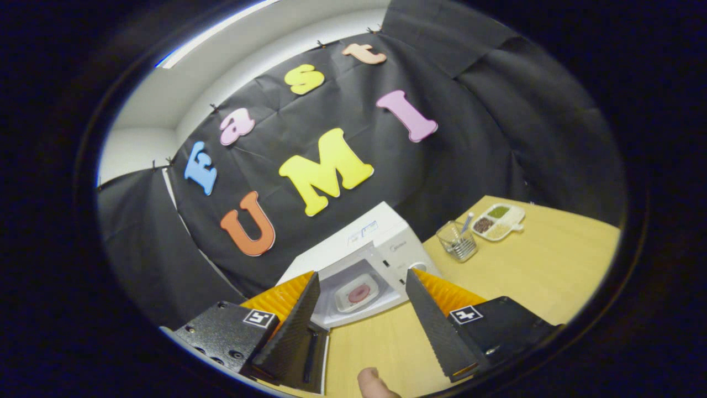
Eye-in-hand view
I need the actual distance from the spot at (341, 114) to the spot at (396, 313), not the on-screen one. Measure in mm. A rough figure will do. Digits only.
892
From the camera's point of view, is the spot at (229, 296) or the spot at (210, 178) farther away?
spot at (210, 178)
What's the distance to the spot at (396, 313) from the camera position, in mm? A rough figure will do. Digits only.
388
Camera distance of the spot at (248, 277), in mm? A rough figure will do. Digits only.
723
Please tell me the depth of the spot at (341, 114) as seen from the camera. Measure in mm. A rough figure will do. Digits only.
724
How far back from the lens is the spot at (447, 99), in mm? A rough figure will do. Digits only.
663
